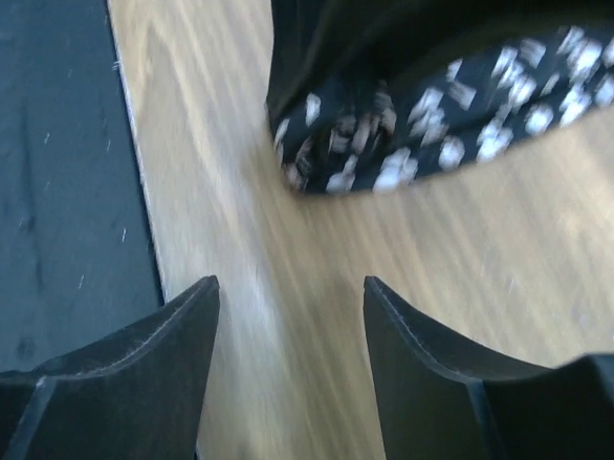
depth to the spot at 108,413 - 0.067 metres.
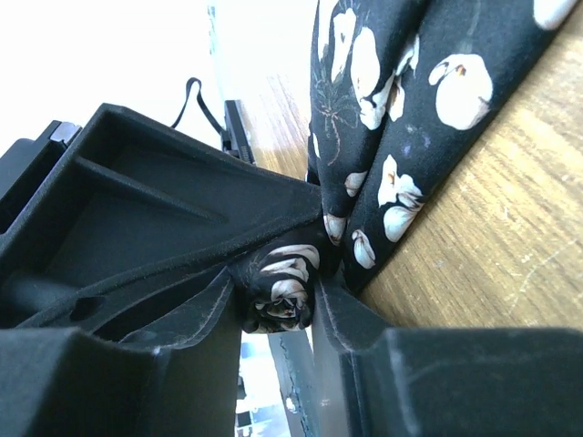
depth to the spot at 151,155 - 0.129 metres.
